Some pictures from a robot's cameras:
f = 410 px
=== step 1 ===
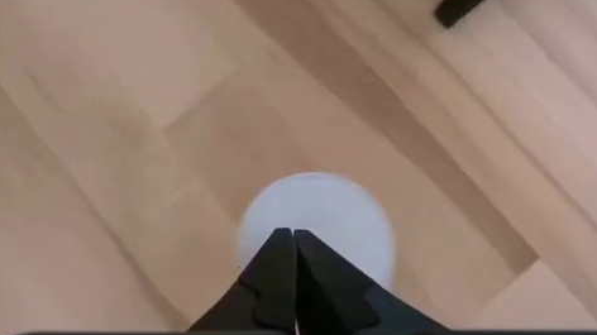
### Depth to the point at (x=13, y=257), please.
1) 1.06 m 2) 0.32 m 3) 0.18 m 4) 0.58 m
3) 0.18 m

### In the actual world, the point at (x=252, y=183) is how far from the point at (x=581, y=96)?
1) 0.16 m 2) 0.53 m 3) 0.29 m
1) 0.16 m

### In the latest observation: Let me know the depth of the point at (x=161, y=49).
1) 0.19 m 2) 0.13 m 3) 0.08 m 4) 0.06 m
1) 0.19 m

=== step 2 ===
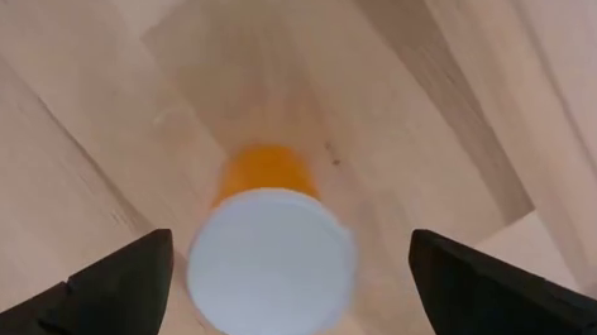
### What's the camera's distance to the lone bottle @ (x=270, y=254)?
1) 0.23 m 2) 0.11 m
2) 0.11 m

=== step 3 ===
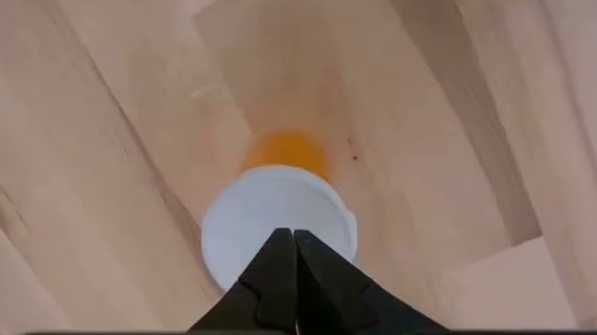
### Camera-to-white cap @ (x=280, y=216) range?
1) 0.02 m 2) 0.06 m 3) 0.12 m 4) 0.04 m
3) 0.12 m

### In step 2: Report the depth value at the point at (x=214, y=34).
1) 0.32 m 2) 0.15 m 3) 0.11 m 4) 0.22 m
2) 0.15 m

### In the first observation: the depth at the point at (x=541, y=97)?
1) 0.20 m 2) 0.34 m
1) 0.20 m

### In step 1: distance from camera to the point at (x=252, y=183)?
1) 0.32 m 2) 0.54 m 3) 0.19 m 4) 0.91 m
3) 0.19 m

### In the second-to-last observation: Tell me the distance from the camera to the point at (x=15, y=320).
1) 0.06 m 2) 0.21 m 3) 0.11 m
1) 0.06 m

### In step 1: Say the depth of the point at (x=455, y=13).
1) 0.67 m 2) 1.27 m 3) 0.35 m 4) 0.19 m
4) 0.19 m

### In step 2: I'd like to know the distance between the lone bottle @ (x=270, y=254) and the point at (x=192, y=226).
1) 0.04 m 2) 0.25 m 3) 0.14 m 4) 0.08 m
4) 0.08 m

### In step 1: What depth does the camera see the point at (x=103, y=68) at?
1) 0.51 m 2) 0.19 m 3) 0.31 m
2) 0.19 m

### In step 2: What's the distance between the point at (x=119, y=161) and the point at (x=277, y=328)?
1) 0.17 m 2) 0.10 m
2) 0.10 m

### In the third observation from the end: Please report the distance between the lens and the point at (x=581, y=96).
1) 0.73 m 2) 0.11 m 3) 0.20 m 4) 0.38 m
3) 0.20 m

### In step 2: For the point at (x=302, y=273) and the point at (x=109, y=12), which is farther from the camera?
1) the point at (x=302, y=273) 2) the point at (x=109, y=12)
2) the point at (x=109, y=12)

